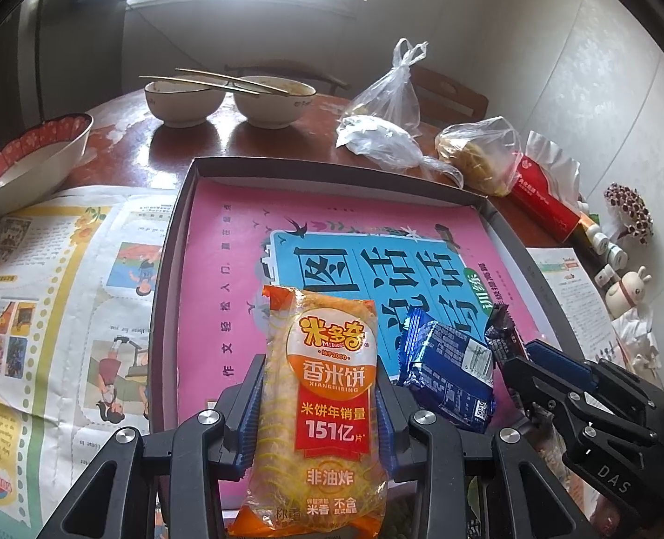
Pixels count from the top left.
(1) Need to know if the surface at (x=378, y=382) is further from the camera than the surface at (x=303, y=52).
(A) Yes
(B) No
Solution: (B) No
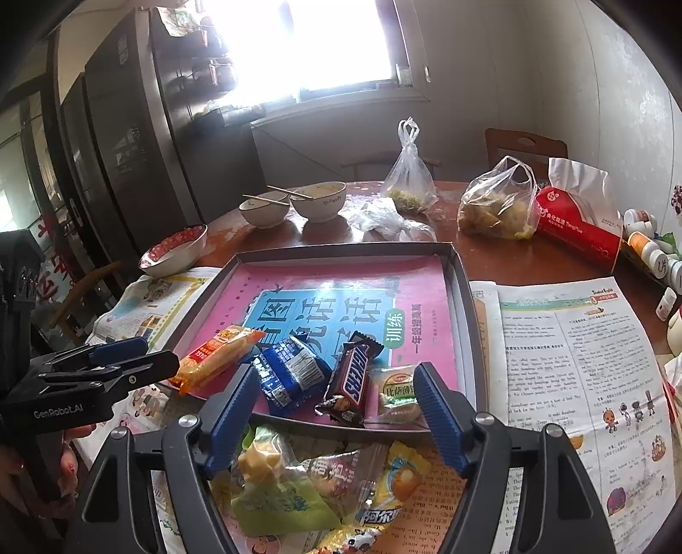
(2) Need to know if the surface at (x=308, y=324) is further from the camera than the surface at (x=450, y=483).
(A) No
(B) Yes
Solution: (B) Yes
